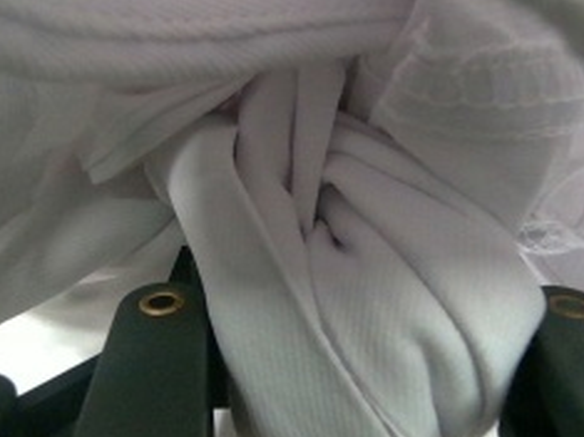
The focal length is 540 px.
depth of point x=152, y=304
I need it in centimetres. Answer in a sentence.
Point x=152, y=304 sits 7.7 cm from the camera.

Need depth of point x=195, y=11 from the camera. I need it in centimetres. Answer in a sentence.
In camera coordinates, point x=195, y=11 has a depth of 6.9 cm.

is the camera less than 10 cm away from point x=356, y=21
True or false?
True.

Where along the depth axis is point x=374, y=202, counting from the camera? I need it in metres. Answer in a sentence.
Point x=374, y=202 appears at a camera distance of 0.078 m.

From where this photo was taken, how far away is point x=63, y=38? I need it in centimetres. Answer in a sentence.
The range from the camera to point x=63, y=38 is 6.6 cm.

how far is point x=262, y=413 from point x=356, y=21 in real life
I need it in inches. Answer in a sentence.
The segment joining point x=356, y=21 and point x=262, y=413 has a length of 2.1 in.

